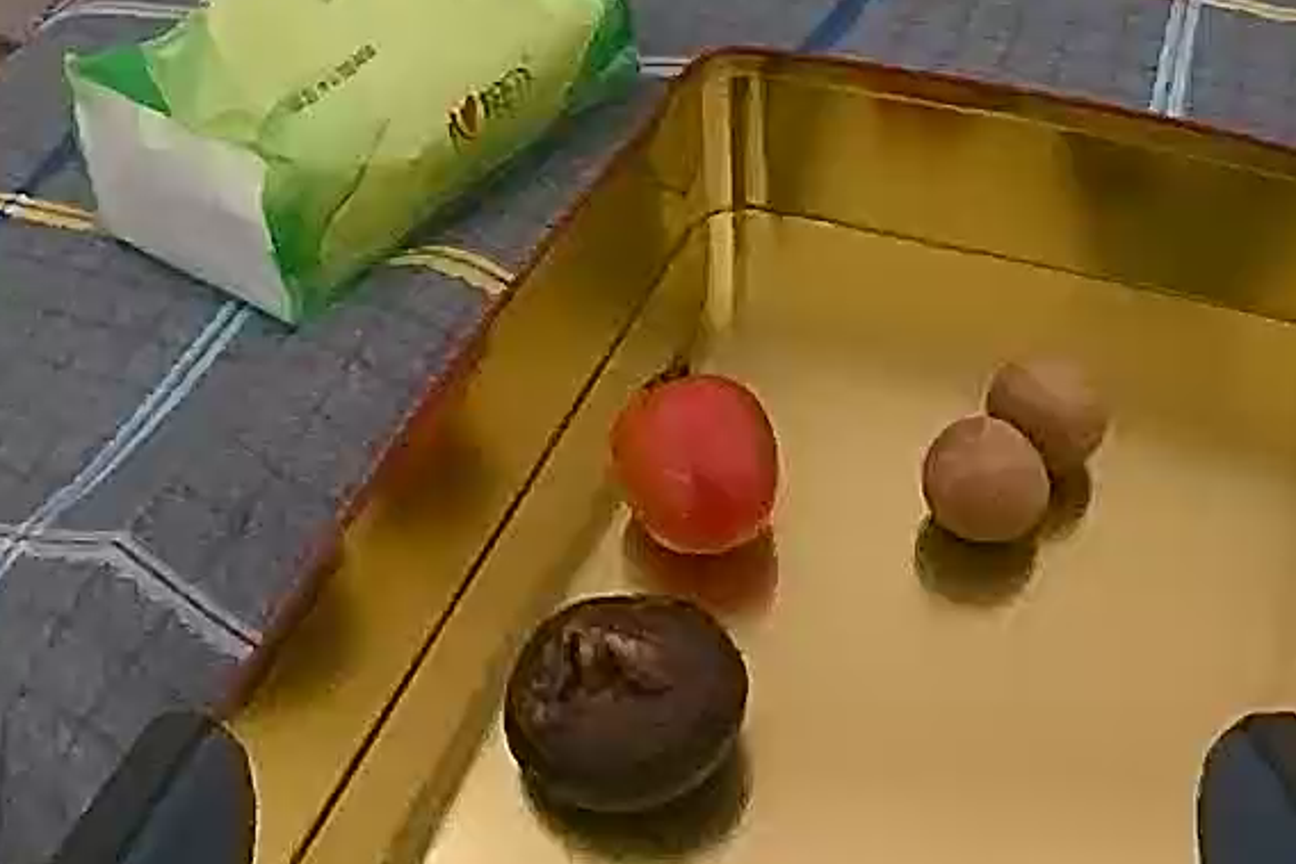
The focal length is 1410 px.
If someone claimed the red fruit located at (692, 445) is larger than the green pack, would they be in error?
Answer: Yes.
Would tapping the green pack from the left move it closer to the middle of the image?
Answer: Yes.
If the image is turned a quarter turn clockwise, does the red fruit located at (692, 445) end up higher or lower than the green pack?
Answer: Lower.
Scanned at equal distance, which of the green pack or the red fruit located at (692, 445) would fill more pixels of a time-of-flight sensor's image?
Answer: The green pack.
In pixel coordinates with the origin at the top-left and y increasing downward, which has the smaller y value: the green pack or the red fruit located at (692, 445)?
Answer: The green pack.
